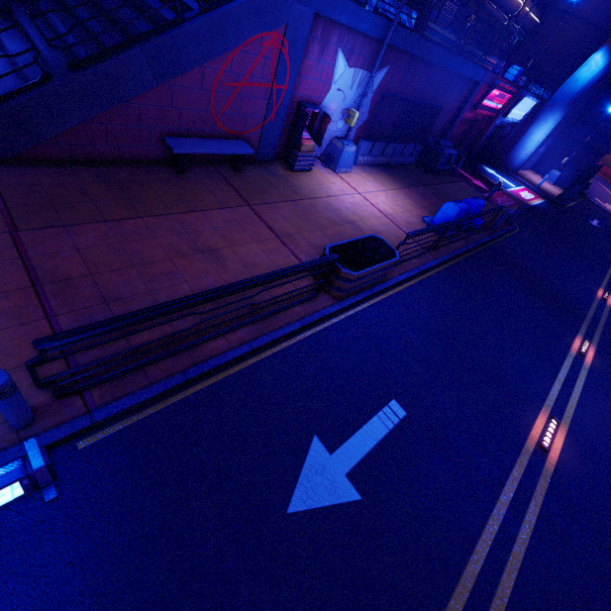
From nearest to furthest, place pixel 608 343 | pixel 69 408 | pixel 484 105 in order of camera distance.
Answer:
pixel 69 408 < pixel 608 343 < pixel 484 105

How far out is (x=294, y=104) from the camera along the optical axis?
10.4 meters

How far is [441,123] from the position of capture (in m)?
17.0

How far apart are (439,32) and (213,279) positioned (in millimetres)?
13314

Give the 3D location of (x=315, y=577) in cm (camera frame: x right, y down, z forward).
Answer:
(13, 343, 401)

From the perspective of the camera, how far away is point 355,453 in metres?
5.28

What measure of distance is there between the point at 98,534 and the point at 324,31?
12.3 metres

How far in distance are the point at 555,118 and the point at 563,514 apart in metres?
27.1

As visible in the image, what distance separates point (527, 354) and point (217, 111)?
11045 millimetres

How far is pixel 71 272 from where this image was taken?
5.50m

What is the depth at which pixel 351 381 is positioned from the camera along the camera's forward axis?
6.22 metres

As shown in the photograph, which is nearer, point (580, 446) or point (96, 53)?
point (96, 53)

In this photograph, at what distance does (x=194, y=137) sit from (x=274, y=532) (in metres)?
9.37

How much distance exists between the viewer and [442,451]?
588 cm

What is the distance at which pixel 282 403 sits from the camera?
543 centimetres

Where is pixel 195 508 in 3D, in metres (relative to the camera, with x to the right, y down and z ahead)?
(-1.40, 2.59, 4.07)

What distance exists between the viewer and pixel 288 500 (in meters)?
4.48

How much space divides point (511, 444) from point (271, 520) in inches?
207

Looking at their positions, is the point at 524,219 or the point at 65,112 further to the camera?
the point at 524,219

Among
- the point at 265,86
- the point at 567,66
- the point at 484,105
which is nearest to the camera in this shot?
the point at 265,86

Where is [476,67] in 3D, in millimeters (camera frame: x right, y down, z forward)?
(8096, -11227, 14826)

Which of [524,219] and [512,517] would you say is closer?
[512,517]

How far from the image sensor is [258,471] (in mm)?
4597
